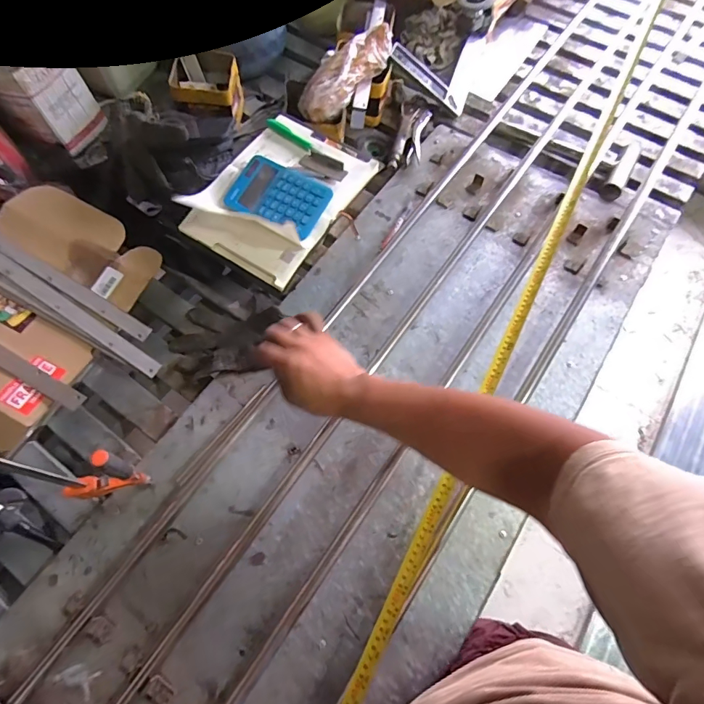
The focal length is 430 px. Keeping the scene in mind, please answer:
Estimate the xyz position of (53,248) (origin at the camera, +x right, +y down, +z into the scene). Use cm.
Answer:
(-45.9, -15.9, 65.5)

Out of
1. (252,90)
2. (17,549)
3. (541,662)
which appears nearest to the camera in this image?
(541,662)

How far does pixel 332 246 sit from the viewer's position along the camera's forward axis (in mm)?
754

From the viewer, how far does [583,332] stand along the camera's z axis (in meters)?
0.681

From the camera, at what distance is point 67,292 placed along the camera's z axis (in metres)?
0.637

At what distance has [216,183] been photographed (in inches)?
26.94

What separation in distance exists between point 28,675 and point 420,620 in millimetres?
469

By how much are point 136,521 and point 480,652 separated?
45.7cm

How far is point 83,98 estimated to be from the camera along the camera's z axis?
2.615 ft

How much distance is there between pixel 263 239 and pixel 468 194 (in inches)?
15.82

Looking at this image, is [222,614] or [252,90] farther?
[252,90]

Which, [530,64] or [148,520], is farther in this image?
[530,64]

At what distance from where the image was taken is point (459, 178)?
81.3cm

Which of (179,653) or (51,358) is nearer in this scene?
(179,653)

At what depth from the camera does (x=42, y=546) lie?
1.877 ft

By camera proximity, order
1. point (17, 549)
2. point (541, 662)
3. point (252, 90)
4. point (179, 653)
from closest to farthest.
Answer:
point (541, 662), point (179, 653), point (17, 549), point (252, 90)

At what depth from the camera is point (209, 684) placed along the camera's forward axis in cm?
49.4

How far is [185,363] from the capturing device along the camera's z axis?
666mm

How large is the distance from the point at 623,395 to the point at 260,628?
1.498 meters

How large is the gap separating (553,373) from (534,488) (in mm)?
335

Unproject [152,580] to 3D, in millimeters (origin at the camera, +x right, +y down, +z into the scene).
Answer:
(-252, 289, 540)

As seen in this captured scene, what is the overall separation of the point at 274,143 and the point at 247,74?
36.3cm

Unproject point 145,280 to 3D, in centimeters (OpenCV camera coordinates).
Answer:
(-32.5, -11.2, 67.0)
